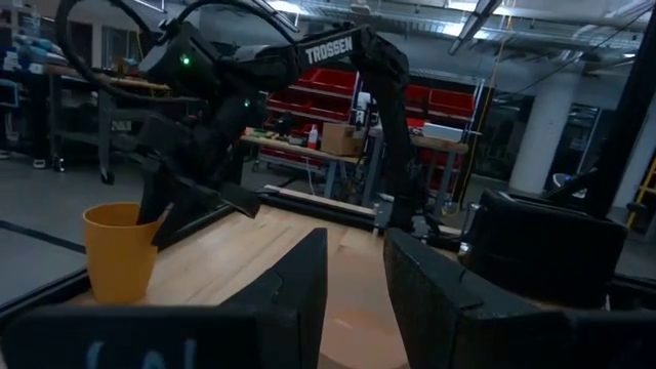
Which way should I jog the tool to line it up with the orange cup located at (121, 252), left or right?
Left
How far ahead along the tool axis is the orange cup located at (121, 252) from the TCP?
21.5 centimeters
